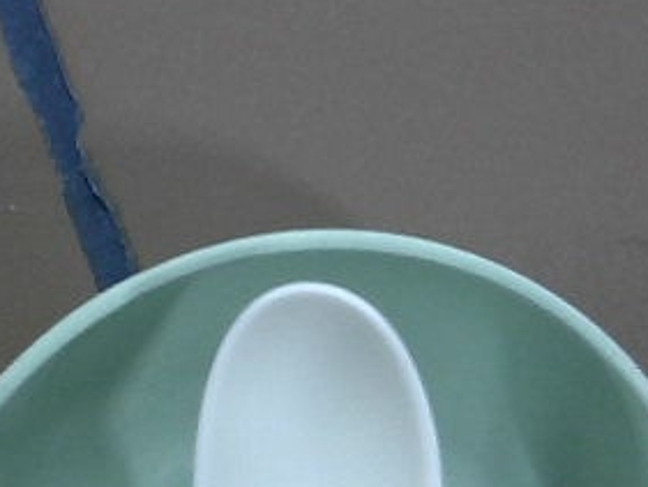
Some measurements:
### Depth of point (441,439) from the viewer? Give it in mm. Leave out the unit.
212

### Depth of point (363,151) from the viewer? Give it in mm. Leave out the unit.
218

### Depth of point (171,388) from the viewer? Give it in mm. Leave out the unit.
195

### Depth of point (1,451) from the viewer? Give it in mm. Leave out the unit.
169

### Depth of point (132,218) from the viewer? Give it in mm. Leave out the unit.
210

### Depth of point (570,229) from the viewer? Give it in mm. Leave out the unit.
228

